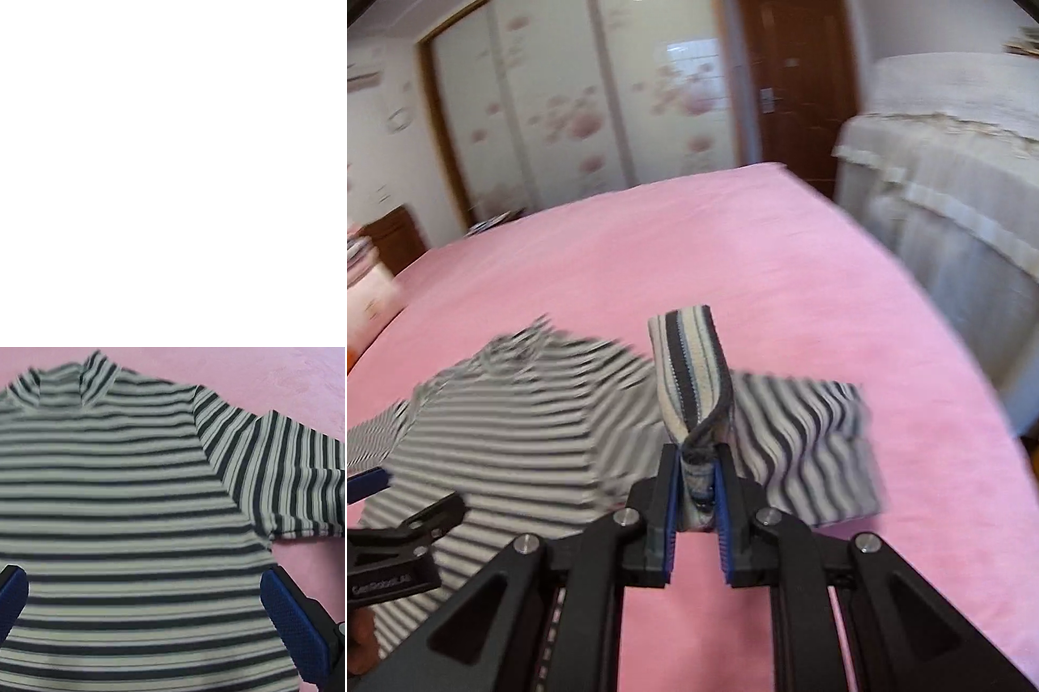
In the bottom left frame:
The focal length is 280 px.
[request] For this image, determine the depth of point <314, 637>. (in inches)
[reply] 3in
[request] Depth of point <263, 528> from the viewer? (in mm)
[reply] 260mm
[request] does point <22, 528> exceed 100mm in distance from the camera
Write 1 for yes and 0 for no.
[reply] 1
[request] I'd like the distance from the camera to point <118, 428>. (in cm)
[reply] 30cm
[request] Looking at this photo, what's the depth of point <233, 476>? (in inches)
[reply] 11in
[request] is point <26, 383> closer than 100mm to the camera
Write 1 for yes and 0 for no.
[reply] 0
